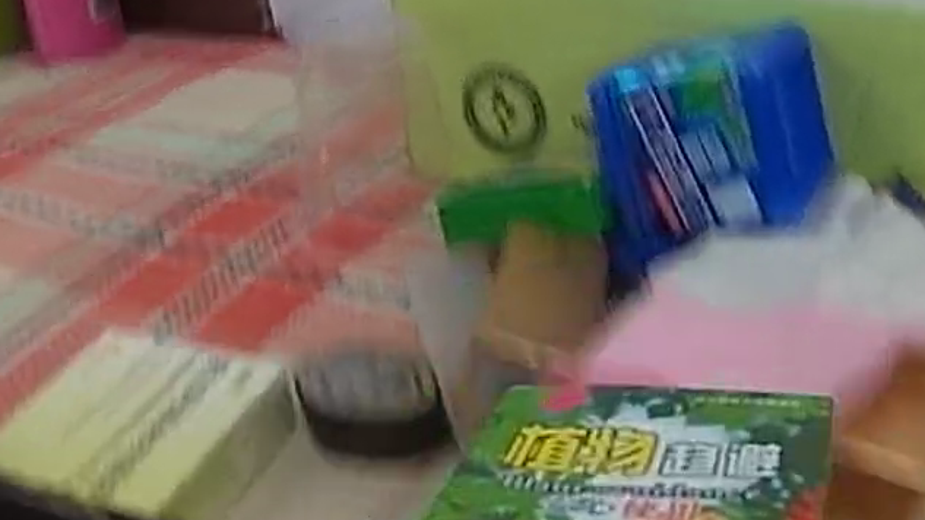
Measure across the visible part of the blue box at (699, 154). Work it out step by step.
True span ≈ 7.0 cm
Edges: (598, 177), (827, 127)
Span in pixels = sqrt((827 - 598)^2 + (177 - 127)^2) = 234 px
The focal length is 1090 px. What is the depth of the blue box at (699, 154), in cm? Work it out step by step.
Distance = focal length * true span / span in pixels = 1090 * 7.0 / 234 = 32.6 cm
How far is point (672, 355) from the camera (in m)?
0.24
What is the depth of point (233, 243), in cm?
38.8
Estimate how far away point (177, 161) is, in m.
0.45
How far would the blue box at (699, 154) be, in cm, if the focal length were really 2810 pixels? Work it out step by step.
Distance = focal length * true span / span in pixels = 2810 * 7.0 / 234 = 84.1 cm
